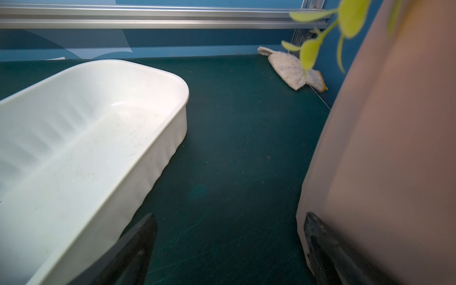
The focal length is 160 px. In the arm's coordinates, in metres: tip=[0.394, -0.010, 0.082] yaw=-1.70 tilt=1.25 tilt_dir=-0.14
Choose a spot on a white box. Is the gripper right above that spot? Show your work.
White box: at (172, 76)
Going straight down, the gripper lands at: (228, 256)
Error right in the picture ≈ -0.084 m
Error up in the picture ≈ 0.179 m
Picture right, in the arm's axes = (cos(yaw), sin(yaw)) = (cos(-1.70), sin(-1.70)) = (-0.129, -0.992)
Picture up, in the arm's axes = (-sin(yaw), cos(yaw)) = (0.992, -0.129)
Move = error right · picture right + error up · picture up = -0.084 · (-0.129, -0.992) + 0.179 · (0.992, -0.129) = (0.188, 0.060) m
New position = tip + move = (0.394, -0.010) + (0.188, 0.060) = (0.582, 0.050) m
Distance to move = √(0.188² + 0.060²) = 0.197 m
Lined up (within 0.02 m)? 0.197 ≥ 0.02, so no
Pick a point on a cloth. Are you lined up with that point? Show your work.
Cloth: at (291, 69)
Going straight down, the gripper lands at: (228, 256)
Error right in the picture ≈ 0.137 m
Error up in the picture ≈ 0.325 m
Picture right, in the arm's axes = (cos(yaw), sin(yaw)) = (cos(-1.70), sin(-1.70)) = (-0.129, -0.992)
Picture up, in the arm's axes = (-sin(yaw), cos(yaw)) = (0.992, -0.129)
Move = error right · picture right + error up · picture up = 0.137 · (-0.129, -0.992) + 0.325 · (0.992, -0.129) = (0.305, -0.178) m
New position = tip + move = (0.394, -0.010) + (0.305, -0.178) = (0.699, -0.188) m
Distance to move = √(0.305² + (-0.178)²) = 0.353 m
Lined up (within 0.02 m)? 0.353 ≥ 0.02, so no
